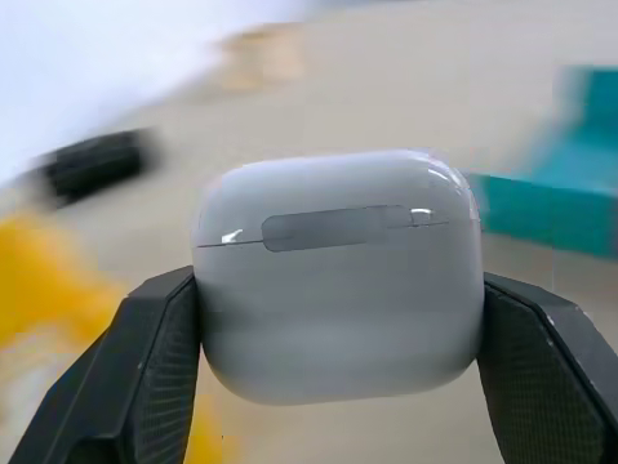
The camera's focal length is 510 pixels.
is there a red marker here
No

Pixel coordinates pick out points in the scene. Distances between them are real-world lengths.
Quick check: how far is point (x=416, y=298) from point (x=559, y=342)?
Approx. 2.5cm

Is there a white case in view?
Yes

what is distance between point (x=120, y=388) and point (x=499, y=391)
Approx. 6.2cm

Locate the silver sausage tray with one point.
Silver sausage tray not found

